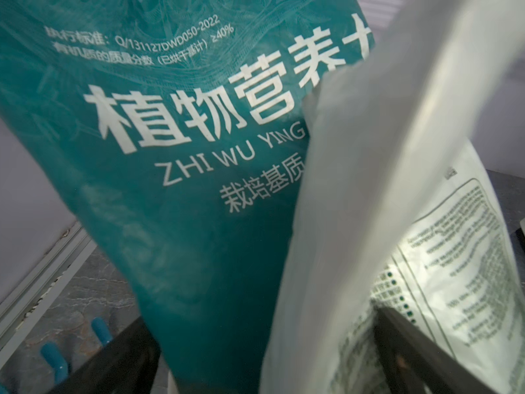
Could you work out the full three-part move from my fingertips to the bag seen at (149, 96)?
Answer:
4.9 cm to the left; 8.0 cm up; 3.8 cm forward
